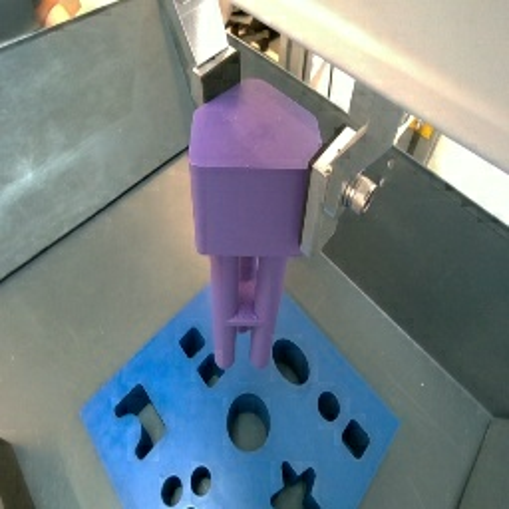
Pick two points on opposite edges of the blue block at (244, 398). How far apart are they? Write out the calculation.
Real span ≈ 29.0 cm
Opposite edges: (92, 398), (378, 398)
Span in pixels = 378 − 92 = 286 px
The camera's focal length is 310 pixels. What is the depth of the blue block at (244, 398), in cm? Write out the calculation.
Distance from the camera = focal length × real span / span in pixels = 310 × 29.0 / 286 = 31.4 cm
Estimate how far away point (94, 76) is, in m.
0.462
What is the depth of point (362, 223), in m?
0.394
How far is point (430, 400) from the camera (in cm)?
36.8
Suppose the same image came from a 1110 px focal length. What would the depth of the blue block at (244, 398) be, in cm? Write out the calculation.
Distance from the camera = focal length × real span / span in pixels = 1110 × 29.0 / 286 = 112.6 cm
